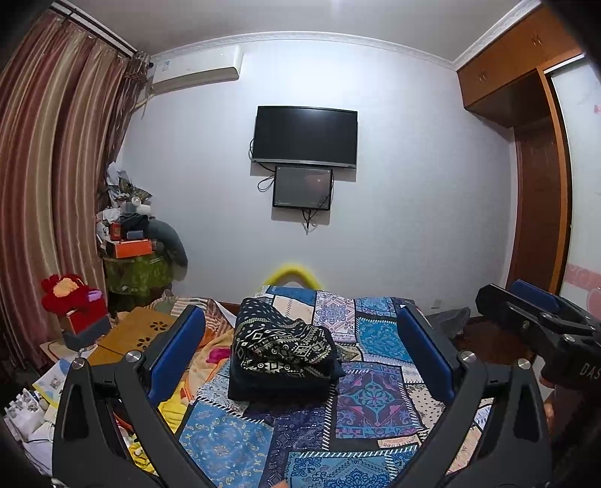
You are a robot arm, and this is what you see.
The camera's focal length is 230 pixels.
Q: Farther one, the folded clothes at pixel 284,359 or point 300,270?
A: point 300,270
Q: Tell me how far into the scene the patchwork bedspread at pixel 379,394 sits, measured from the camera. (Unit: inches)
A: 17.9in
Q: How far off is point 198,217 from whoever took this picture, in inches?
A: 64.7in
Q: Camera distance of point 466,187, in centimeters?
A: 154.9cm
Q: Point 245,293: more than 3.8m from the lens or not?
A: no
